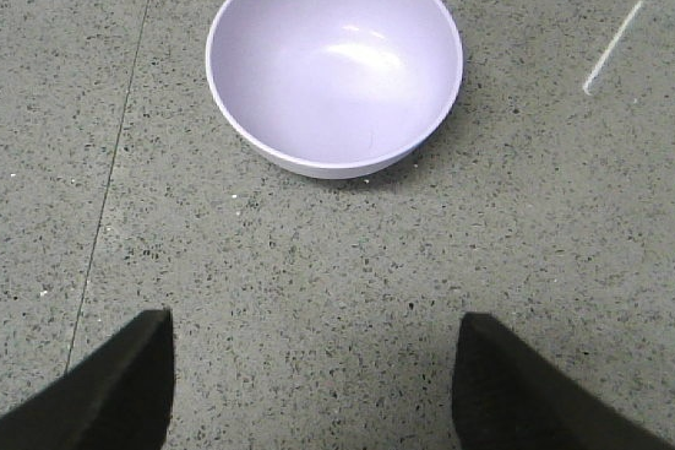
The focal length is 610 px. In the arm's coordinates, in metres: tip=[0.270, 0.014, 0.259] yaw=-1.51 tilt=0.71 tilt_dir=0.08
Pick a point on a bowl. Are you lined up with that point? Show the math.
Bowl: pixel (335, 58)
Spot straight below the gripper: (318, 392)
Offset right in the picture ≈ 0.008 m
Offset up in the picture ≈ 0.192 m
Picture right, in the arm's axes = (cos(yaw), sin(yaw)) = (cos(-1.51), sin(-1.51)) = (0.061, -0.998)
Picture up, in the arm's axes = (-sin(yaw), cos(yaw)) = (0.998, 0.061)
Move = offset right * picture right + offset up * picture up = 0.008 * (0.061, -0.998) + 0.192 * (0.998, 0.061) = (0.192, 0.004) m
Target = tip + move = (0.270, 0.014) + (0.192, 0.004) = (0.462, 0.018) m
Length of the move = sqrt(0.192^2 + 0.004^2) = 0.192 m
Lined up (within 0.02 m)? 0.192 >= 0.02, so no
